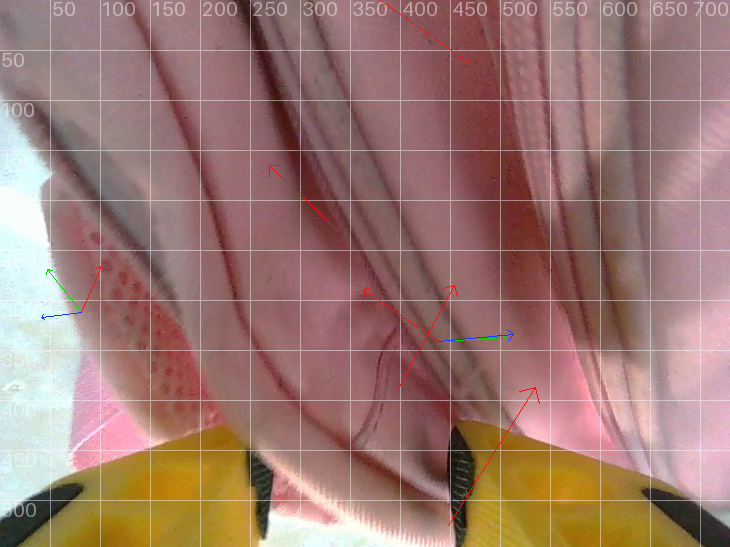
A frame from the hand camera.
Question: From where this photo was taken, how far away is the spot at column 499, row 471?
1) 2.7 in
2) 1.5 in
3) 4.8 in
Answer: 1) 2.7 in

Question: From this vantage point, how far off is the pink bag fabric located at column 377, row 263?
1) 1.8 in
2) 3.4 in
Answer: 2) 3.4 in

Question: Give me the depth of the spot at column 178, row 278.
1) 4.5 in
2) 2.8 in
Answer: 2) 2.8 in

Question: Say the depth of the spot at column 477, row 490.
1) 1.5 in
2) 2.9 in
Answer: 2) 2.9 in

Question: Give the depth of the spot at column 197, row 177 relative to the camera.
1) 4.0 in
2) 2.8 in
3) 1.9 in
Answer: 2) 2.8 in

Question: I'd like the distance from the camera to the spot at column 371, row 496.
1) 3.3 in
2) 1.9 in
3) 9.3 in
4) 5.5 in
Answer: 1) 3.3 in

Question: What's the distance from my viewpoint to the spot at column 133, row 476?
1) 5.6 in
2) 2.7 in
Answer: 2) 2.7 in

